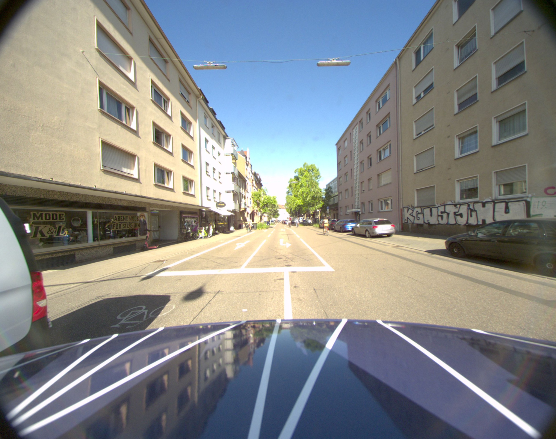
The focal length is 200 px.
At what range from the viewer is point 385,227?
548 inches

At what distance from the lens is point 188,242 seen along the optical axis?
1604 cm

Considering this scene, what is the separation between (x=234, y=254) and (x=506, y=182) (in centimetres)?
1384

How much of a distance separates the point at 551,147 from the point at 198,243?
19324mm

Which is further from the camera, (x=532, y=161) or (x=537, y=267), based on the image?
(x=532, y=161)

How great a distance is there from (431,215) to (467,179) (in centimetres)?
360

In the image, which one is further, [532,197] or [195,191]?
[195,191]

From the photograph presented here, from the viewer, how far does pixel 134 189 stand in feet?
36.4

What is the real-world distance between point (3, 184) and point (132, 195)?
5.68 m

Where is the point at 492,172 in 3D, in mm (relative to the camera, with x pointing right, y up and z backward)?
(10947, 2549, -10030)

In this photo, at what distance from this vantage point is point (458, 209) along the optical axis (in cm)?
1199

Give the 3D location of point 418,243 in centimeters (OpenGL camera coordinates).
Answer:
(819, -131, -1150)

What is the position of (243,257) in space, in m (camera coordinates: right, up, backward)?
(-1.64, -1.66, -9.07)

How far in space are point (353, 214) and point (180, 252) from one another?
25.2 meters

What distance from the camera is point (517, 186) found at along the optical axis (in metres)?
9.35

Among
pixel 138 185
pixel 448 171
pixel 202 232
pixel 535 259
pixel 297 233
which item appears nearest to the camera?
pixel 535 259

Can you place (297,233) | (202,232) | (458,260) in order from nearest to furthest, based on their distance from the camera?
(458,260) < (202,232) < (297,233)

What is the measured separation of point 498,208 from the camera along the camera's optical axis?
9.79 metres

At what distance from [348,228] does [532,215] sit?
12.5 m

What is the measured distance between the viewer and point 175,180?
15.4m

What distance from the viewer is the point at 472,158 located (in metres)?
11.0

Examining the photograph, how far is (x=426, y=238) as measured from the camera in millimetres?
13338

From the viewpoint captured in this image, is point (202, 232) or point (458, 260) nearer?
point (458, 260)
